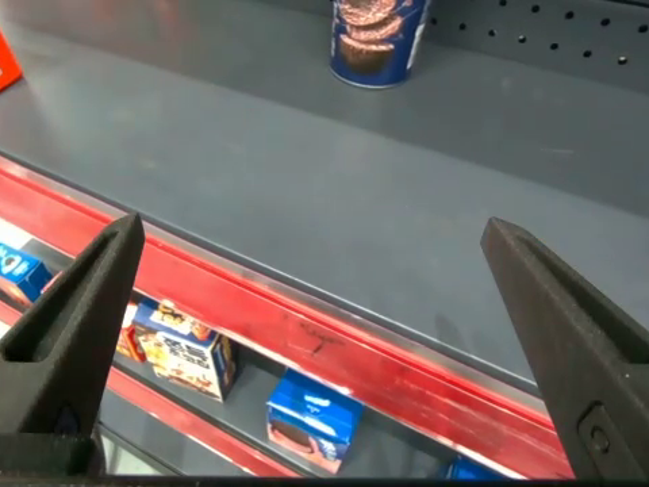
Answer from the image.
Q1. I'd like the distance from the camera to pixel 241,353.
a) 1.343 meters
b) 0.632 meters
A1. b

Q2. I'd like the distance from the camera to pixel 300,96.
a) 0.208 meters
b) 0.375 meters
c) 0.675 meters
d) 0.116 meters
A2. b

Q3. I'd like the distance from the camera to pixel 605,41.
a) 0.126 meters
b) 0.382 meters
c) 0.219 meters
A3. b

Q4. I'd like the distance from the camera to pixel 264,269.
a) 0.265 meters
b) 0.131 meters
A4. a

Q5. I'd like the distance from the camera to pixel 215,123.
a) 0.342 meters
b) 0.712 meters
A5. a

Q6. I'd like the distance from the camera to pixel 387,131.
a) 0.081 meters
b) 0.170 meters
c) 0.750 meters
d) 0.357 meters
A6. d

